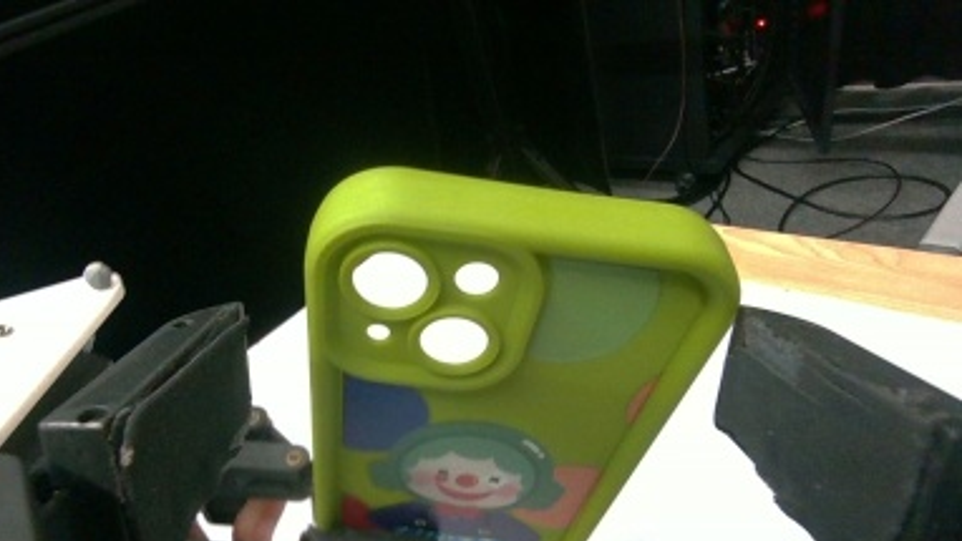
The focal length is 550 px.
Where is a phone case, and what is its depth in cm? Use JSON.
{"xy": [522, 308], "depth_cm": 9.7}
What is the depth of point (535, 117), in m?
1.607
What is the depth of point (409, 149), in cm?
146.4
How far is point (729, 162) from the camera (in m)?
1.651
